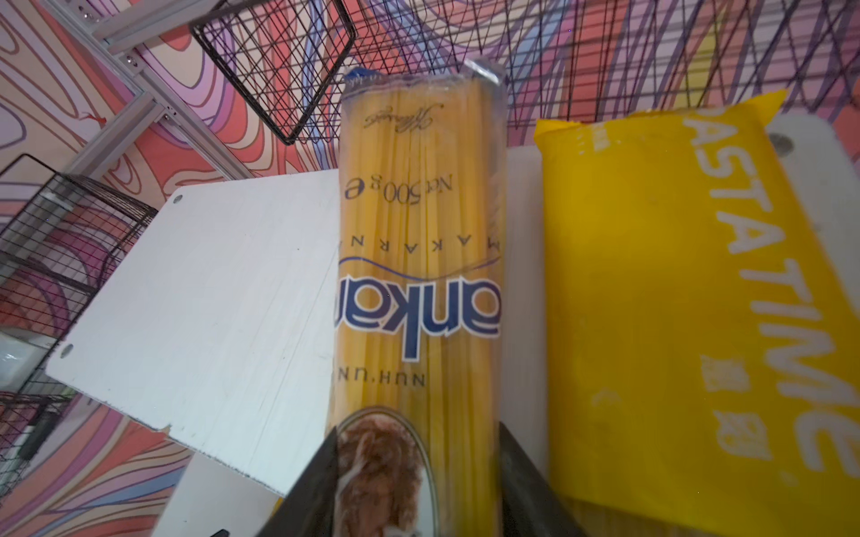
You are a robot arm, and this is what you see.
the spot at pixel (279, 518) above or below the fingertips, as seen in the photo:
below
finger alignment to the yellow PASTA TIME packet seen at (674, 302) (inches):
right by 3.2, then up by 1.5
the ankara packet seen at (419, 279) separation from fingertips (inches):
1.9
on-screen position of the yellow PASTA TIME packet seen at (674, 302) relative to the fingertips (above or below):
above
